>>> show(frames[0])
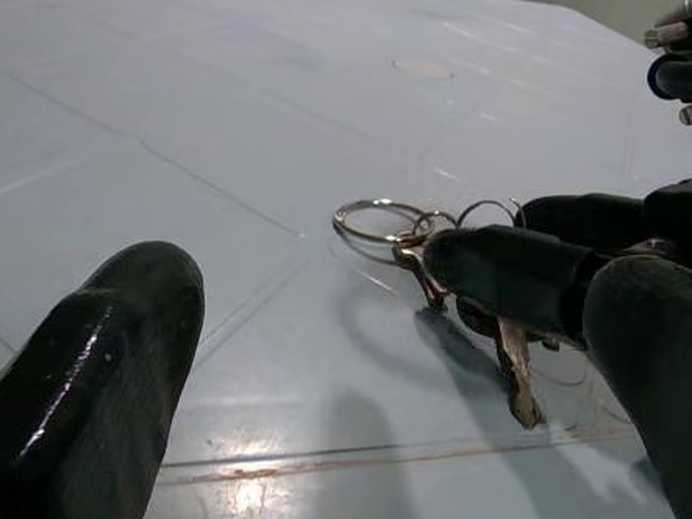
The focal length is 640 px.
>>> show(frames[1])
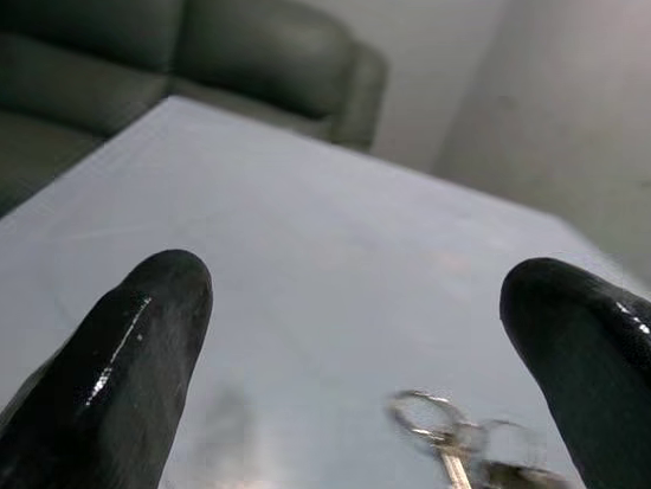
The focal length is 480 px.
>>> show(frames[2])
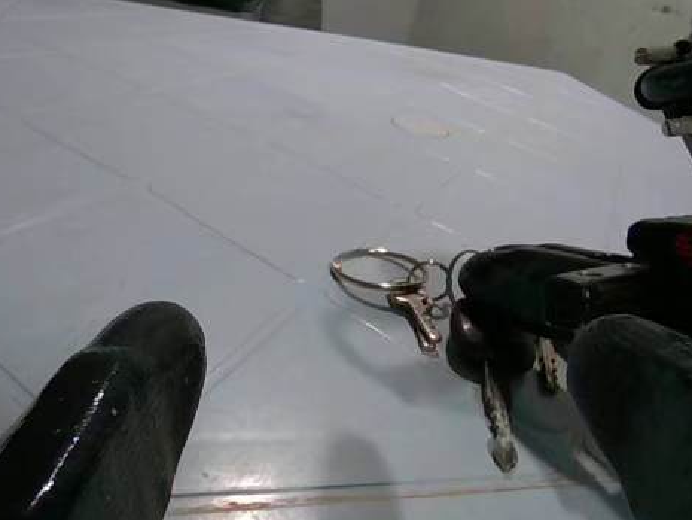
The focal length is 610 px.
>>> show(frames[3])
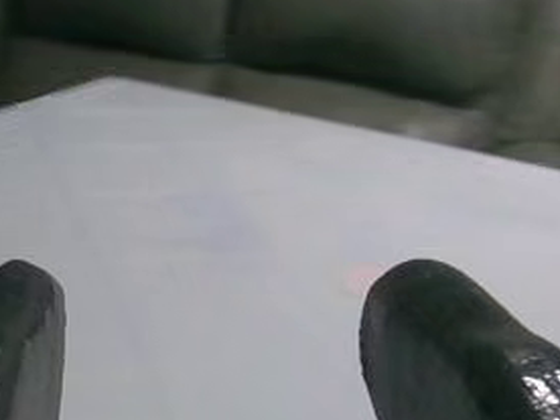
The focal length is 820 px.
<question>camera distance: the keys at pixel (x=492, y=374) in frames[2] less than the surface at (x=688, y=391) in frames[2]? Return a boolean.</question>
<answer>False</answer>
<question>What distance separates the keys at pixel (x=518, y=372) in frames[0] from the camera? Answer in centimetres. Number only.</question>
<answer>20.0</answer>
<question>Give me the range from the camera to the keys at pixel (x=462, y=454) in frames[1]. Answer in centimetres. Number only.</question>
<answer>25.7</answer>
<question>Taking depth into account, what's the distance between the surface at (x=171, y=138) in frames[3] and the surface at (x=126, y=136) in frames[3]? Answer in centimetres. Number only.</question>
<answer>4.5</answer>
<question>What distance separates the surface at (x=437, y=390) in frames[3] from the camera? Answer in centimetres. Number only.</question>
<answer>8.2</answer>
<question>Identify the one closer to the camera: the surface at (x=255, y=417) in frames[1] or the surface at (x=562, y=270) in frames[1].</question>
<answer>surface at (x=562, y=270) in frames[1]</answer>
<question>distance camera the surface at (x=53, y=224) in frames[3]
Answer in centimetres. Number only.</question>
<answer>48.9</answer>
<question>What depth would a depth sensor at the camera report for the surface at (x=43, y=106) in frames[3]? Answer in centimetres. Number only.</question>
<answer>81.6</answer>
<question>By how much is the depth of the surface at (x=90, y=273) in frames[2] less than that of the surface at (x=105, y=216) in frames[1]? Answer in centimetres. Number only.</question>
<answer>13.6</answer>
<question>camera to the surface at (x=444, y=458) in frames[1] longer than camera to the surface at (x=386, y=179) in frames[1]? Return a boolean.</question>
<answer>False</answer>
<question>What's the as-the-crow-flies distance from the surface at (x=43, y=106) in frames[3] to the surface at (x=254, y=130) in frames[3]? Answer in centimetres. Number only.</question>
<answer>21.9</answer>
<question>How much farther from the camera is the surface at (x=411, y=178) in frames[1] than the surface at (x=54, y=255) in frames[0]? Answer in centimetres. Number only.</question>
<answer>61.4</answer>
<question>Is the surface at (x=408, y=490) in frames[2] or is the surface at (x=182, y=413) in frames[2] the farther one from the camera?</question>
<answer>surface at (x=408, y=490) in frames[2]</answer>
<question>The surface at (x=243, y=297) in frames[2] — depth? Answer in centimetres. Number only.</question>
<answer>23.2</answer>
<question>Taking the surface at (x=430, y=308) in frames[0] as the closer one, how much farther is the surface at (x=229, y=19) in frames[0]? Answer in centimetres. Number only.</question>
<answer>31.0</answer>
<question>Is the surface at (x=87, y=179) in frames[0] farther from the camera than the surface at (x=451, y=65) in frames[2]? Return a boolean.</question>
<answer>False</answer>
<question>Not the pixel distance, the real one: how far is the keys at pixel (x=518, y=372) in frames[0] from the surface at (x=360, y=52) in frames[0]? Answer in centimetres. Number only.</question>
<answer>37.5</answer>
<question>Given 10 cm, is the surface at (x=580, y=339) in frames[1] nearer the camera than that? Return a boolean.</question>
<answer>True</answer>
